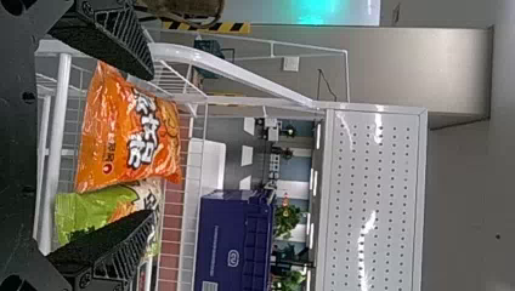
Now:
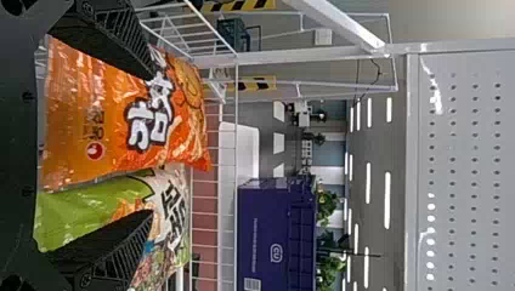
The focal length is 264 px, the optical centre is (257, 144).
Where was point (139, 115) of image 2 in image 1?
[136, 145]
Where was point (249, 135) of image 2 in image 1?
[217, 150]
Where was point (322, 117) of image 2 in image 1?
[291, 132]
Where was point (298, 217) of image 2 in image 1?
[254, 226]
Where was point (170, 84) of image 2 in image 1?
[157, 121]
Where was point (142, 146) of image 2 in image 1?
[136, 165]
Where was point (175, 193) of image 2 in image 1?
[153, 199]
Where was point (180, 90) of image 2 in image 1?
[163, 125]
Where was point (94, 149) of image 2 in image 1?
[107, 167]
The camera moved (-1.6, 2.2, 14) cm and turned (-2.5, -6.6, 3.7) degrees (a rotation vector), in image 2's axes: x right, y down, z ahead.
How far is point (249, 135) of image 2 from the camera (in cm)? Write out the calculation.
In image 1: (217, 150)
Lens distortion: small
With the camera's turn undone = (217, 150) rotated by (2.5, 6.6, -3.7) degrees = (248, 140)
Disparity in y = 140 - 135 = 5 px, too small to triangulate
Estimated depth ≈ 133.7 cm
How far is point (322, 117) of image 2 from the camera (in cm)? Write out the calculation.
In image 1: (291, 132)
Lens distortion: small
With the camera's turn undone = (291, 132) rotated by (2.5, 6.6, -3.7) degrees = (321, 117)
Disparity in x = 321 - 322 = -1 px, too small to triangulate
Estimated depth ≈ 952.1 cm
